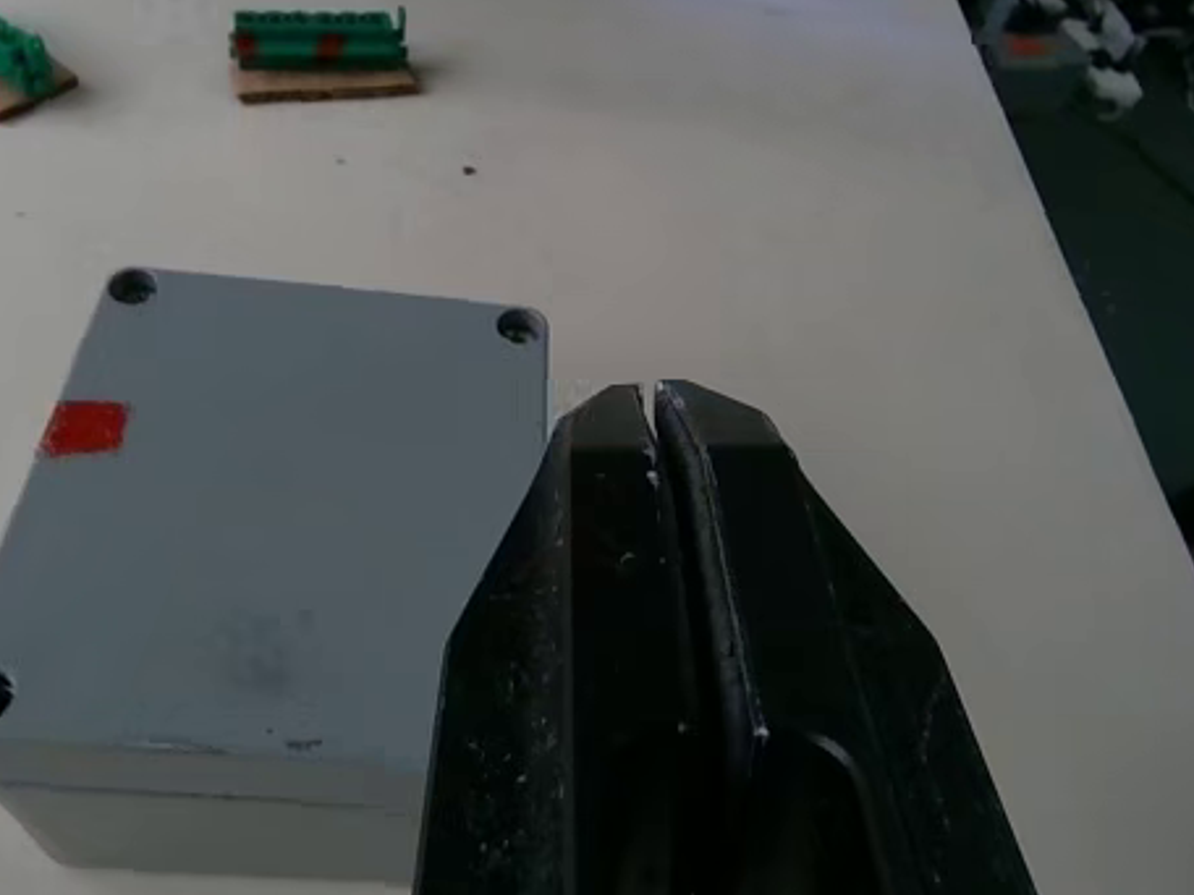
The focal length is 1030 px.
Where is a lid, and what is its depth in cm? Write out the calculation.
Position in the image: (265, 495)
Opposite edges: (220, 795), (274, 285)
Size in the image = √((274 − 220)² + (795 − 285)²) = 513 px
True size ≈ 7.7 cm
Distance from the camera = focal length × true size ÷ size in the image = 1030 × 7.7 ÷ 513 = 15.5 cm
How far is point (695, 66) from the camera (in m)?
0.321
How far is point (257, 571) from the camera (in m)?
0.136
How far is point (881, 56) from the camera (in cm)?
34.3
